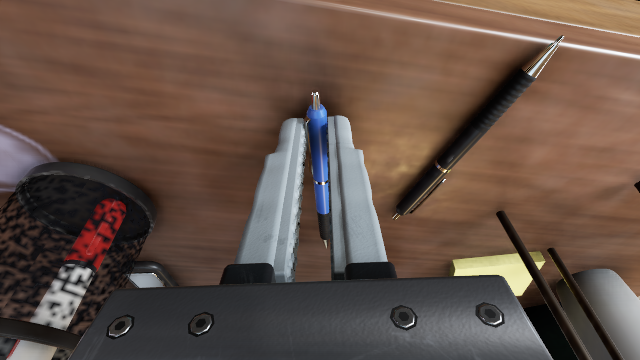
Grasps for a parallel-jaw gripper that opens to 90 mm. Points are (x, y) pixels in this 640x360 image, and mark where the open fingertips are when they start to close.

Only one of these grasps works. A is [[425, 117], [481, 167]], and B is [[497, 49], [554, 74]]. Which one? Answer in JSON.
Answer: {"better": "A", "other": "off_balance"}

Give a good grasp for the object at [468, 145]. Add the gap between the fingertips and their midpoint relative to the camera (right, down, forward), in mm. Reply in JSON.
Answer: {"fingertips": [[431, 139], [475, 153]], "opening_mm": 31, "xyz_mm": [79, -19, 183]}

